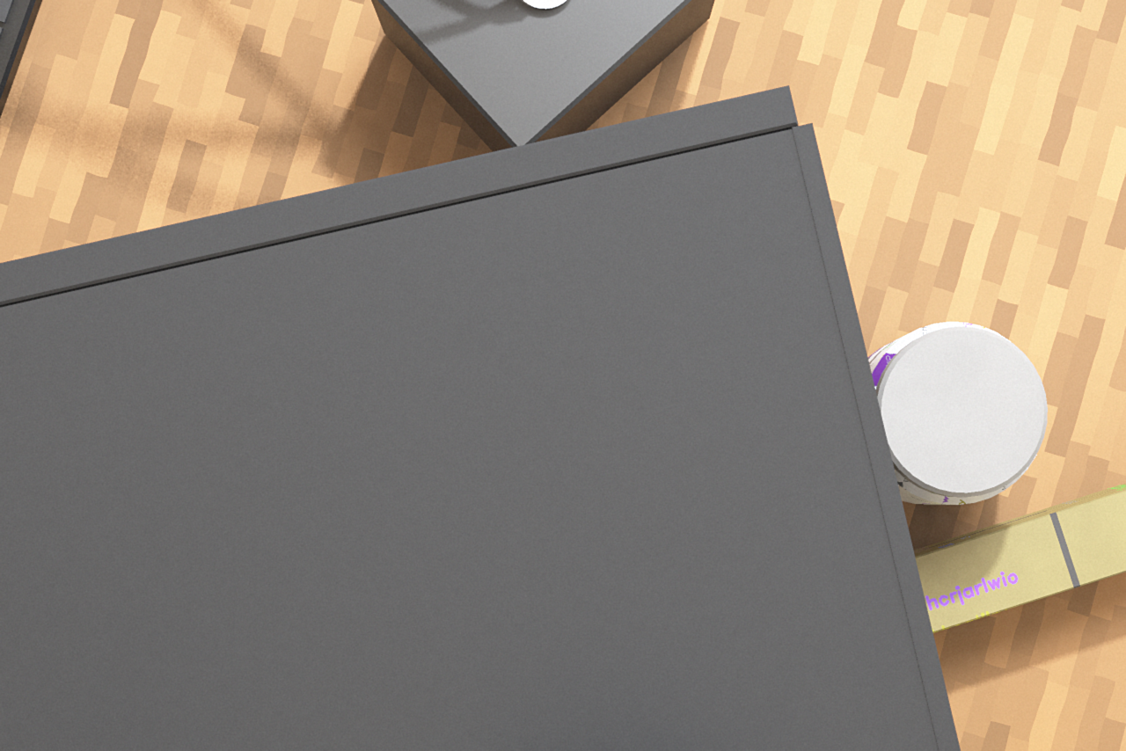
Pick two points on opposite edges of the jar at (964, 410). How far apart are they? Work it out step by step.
True size ≈ 8.1 cm
Opposite edges: (944, 323), (985, 499)
Size in the image = √((985 − 944)² + (499 − 323)²) = 181 px
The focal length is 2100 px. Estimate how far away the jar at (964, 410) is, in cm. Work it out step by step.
Distance = focal length × true size ÷ size in the image = 2100 × 8.1 ÷ 181 = 94.0 cm
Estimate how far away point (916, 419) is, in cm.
93.9
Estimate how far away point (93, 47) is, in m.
1.06
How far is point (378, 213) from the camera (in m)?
0.71
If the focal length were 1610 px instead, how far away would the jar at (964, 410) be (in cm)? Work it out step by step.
Distance = focal length × true size ÷ size in the image = 1610 × 8.1 ÷ 181 = 72.0 cm
